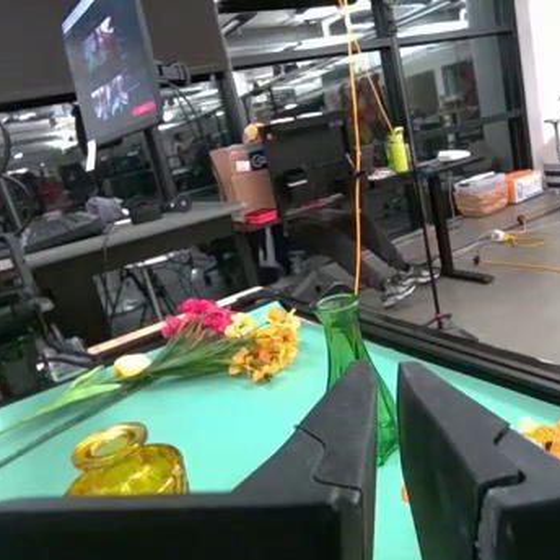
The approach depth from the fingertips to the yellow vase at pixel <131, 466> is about 15.6cm.
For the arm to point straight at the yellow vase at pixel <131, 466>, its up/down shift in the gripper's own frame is 14.8cm down.
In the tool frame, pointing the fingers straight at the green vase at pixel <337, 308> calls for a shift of 1.6cm left and 7.8cm down.
